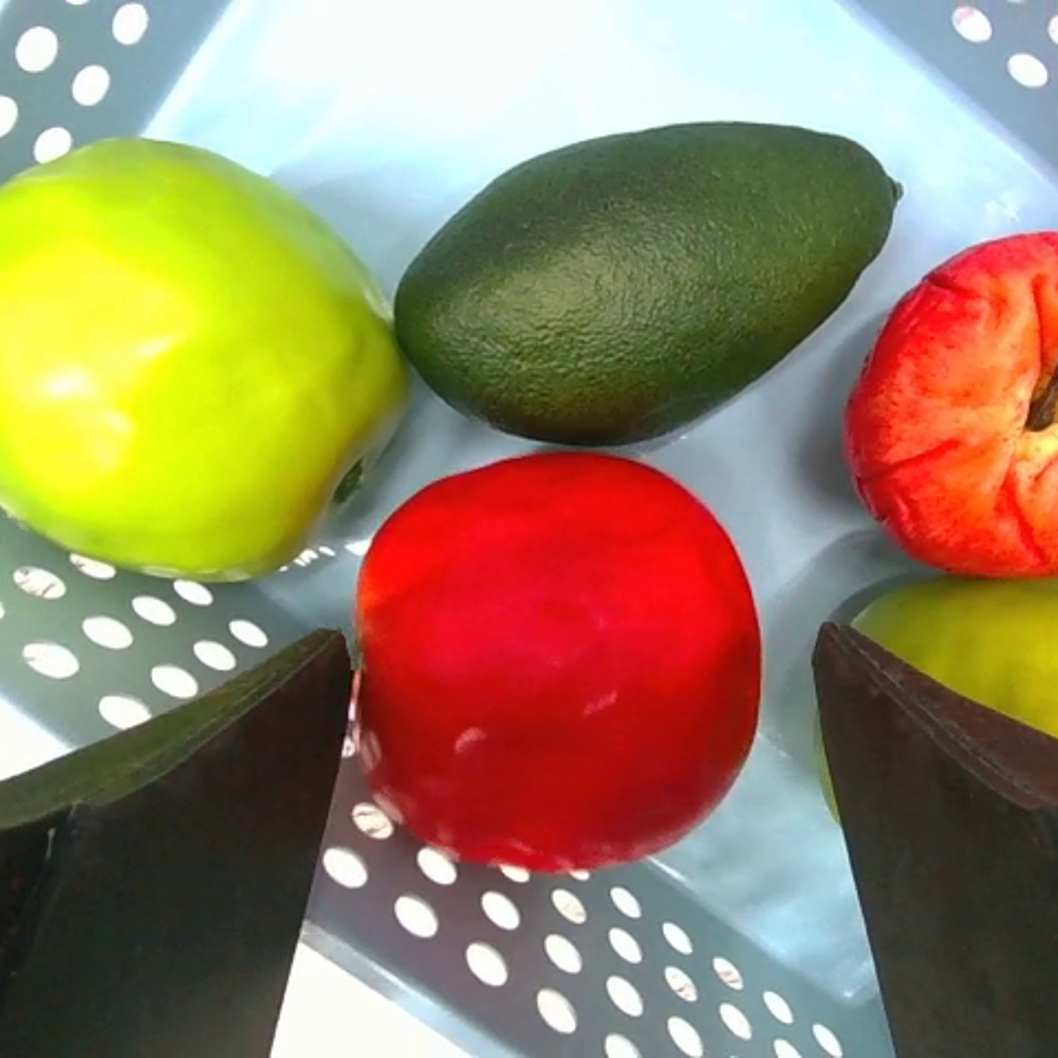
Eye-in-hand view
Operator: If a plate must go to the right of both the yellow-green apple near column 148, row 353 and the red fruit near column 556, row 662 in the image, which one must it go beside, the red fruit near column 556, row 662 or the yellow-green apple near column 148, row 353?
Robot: the red fruit
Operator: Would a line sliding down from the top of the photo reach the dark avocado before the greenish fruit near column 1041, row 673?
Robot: yes
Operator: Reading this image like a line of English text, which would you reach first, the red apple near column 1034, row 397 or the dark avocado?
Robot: the dark avocado
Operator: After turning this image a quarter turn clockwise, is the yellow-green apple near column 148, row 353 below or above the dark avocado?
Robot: above
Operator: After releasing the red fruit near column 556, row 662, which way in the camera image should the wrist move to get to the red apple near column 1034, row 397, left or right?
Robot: right
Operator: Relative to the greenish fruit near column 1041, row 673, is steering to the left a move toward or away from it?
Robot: away from
